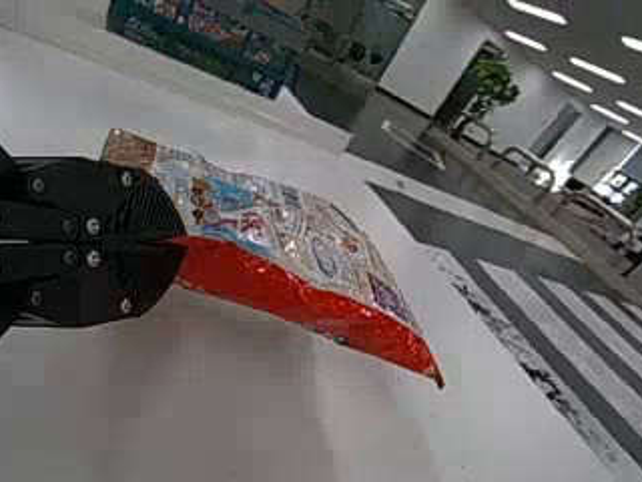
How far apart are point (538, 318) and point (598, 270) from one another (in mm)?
3404

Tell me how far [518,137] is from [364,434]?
31.499 feet

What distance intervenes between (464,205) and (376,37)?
467.6cm

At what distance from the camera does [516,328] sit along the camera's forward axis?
9.282 feet

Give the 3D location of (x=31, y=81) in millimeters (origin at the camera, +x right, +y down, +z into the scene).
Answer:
(-343, -189, 506)

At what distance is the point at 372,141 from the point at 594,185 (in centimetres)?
553.6

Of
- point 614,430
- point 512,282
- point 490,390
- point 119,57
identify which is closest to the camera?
point 490,390

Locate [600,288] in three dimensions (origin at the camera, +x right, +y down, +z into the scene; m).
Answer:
(3.492, 0.589, 5.443)

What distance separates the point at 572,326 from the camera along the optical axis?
348.9cm

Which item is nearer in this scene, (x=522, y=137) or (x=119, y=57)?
(x=119, y=57)

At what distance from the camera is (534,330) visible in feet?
9.662

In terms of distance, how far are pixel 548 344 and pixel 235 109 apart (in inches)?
110.94

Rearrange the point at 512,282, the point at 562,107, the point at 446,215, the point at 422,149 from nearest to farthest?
the point at 512,282
the point at 446,215
the point at 422,149
the point at 562,107

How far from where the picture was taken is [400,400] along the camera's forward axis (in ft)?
1.167

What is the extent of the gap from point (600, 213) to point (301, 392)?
932.8 cm

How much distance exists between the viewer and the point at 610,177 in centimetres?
837.0

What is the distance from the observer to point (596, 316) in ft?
13.594

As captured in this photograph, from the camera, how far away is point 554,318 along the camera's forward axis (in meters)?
3.424

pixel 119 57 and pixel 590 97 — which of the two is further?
pixel 590 97

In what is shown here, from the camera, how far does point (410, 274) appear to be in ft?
1.893

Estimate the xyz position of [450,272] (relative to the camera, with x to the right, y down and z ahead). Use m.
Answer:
(0.897, 0.216, 3.035)

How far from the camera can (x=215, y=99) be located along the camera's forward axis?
30.35 inches
